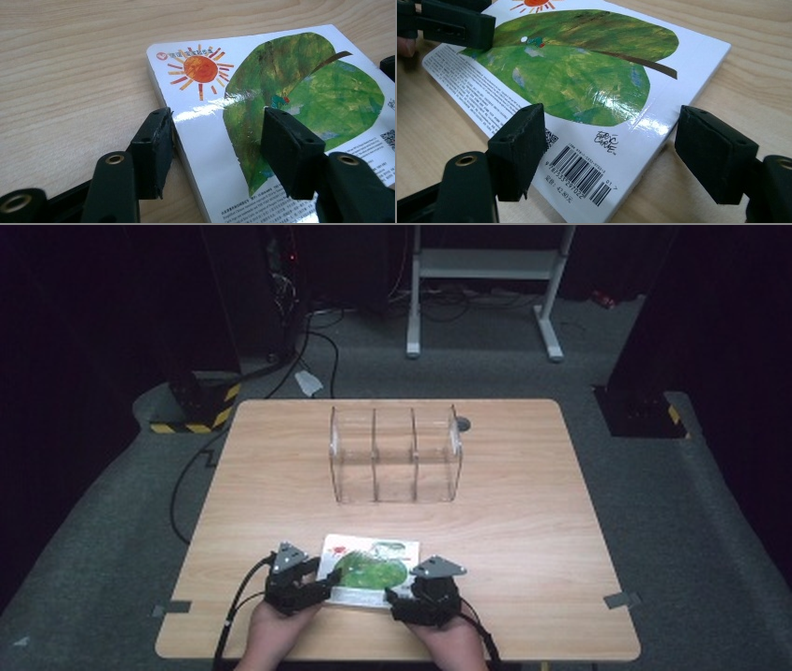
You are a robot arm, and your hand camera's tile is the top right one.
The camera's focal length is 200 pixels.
1. Find the depth of the book at column 583, row 69. Answer in m. Return JSON.
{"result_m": 0.115}
2. how far away is the surface at column 455, row 112 from the camera in this shot
Answer in m. Return JSON.
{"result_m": 0.143}
3. Quick one: depth of the surface at column 497, row 48 in m? Return JSON.
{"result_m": 0.151}
